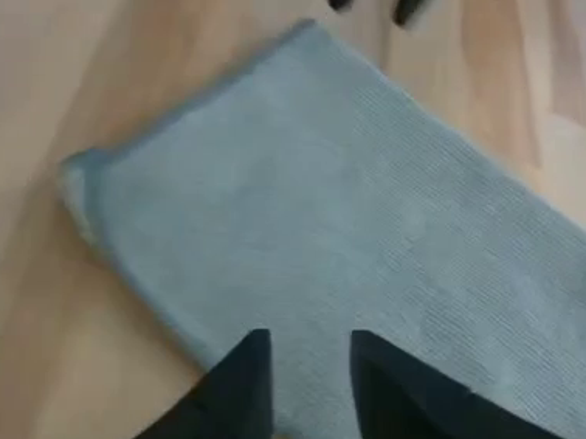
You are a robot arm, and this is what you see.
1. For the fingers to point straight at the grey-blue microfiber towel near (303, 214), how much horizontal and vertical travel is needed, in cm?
Left by 0.1 centimeters, then up by 0.8 centimeters.
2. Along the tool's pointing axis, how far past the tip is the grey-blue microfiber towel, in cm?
Around 8.8 centimeters.
